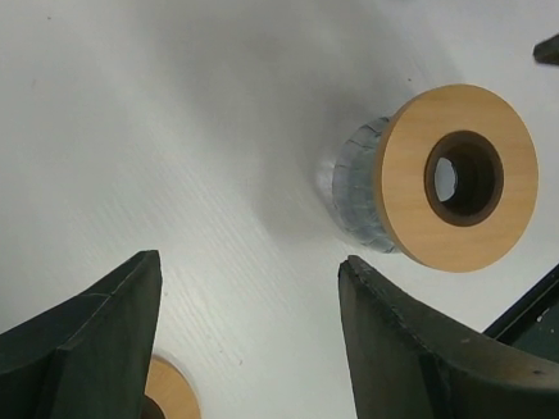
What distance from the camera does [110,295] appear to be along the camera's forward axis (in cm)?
10.5

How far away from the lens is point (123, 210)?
0.354 metres

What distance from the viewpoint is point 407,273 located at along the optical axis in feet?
1.437

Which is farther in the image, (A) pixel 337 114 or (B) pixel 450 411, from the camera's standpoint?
(A) pixel 337 114

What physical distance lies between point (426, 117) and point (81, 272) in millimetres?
253

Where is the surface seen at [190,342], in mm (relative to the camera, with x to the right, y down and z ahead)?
(-68, 101, 376)

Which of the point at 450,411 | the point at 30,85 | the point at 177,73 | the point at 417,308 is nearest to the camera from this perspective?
the point at 450,411

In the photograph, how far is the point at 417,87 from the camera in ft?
1.420

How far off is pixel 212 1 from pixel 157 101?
8.7 centimetres

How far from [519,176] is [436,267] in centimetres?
8.6

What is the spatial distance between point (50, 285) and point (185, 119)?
0.498 feet

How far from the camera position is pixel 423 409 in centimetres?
7.8

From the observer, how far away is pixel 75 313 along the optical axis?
0.095 metres

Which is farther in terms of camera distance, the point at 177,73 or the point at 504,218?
the point at 177,73

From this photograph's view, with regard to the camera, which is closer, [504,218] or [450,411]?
[450,411]

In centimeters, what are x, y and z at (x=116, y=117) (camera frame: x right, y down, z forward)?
(-11.7, -6.6, 34.9)

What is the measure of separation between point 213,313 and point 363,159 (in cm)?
16.1

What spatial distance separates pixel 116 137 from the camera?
350 millimetres

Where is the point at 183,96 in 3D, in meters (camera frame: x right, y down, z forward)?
(-0.071, -0.083, 0.365)

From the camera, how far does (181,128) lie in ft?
1.199

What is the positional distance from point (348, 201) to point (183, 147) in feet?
0.423

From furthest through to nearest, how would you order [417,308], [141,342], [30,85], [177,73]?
[177,73] → [30,85] → [141,342] → [417,308]

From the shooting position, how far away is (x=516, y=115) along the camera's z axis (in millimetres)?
337
